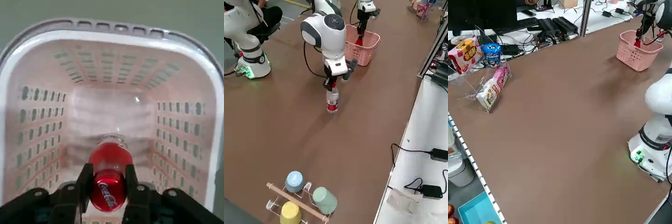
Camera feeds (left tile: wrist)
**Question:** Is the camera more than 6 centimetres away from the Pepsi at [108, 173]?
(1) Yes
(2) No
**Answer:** (1) Yes

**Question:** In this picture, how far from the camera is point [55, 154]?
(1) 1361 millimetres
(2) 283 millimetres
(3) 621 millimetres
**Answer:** (2) 283 millimetres

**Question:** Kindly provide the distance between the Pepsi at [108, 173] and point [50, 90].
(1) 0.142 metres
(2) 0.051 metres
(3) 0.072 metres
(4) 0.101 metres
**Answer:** (1) 0.142 metres

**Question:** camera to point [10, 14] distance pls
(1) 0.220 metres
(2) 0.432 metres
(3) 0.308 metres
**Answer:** (3) 0.308 metres

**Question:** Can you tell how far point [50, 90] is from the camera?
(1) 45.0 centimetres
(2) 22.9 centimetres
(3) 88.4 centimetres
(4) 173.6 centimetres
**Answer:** (2) 22.9 centimetres

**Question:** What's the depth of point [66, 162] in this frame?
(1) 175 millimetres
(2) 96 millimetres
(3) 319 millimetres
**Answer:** (3) 319 millimetres

